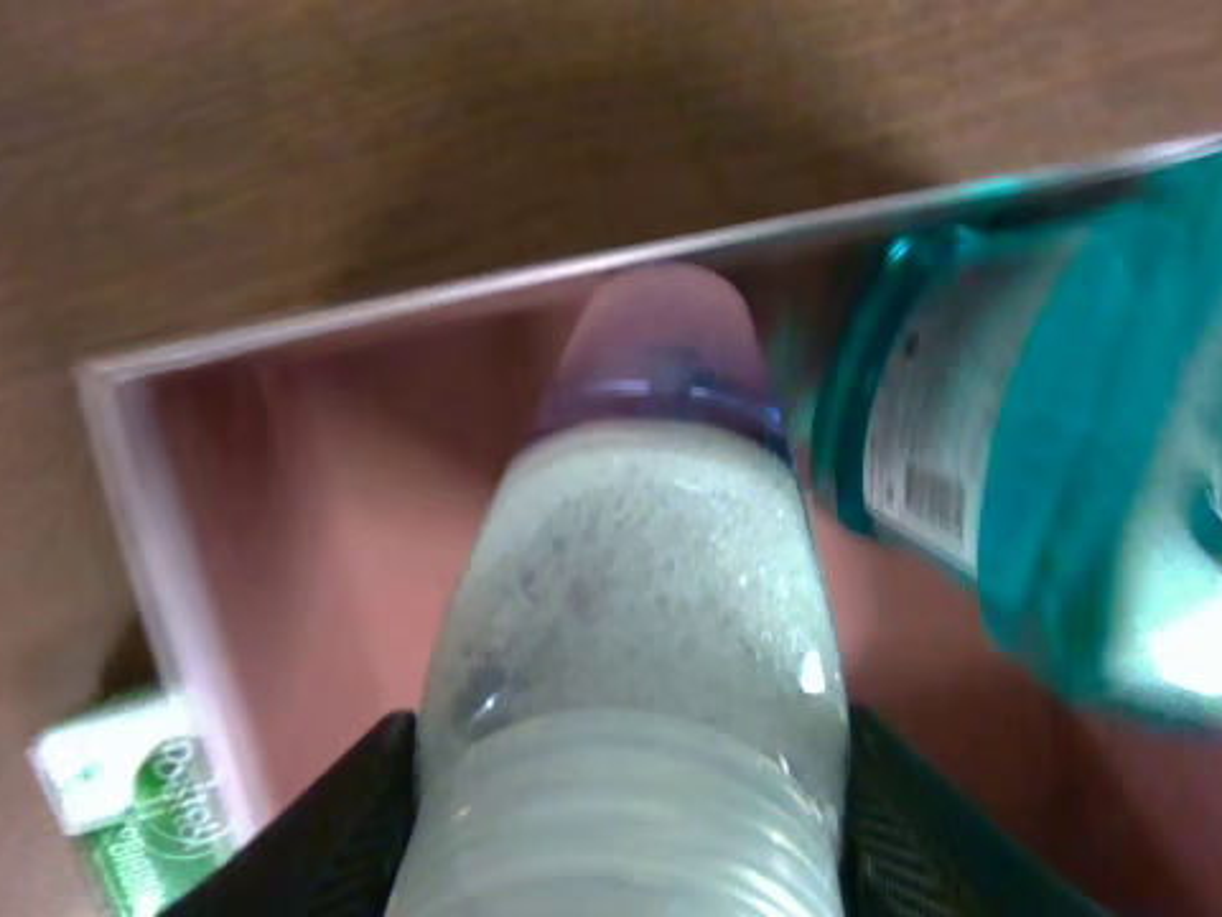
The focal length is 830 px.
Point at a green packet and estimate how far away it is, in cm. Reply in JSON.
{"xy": [120, 767], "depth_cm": 20.0}
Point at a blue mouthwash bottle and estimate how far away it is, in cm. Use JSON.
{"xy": [1134, 396], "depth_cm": 10.1}
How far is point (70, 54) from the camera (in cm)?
20.2
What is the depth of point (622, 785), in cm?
6.8
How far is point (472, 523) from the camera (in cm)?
21.9
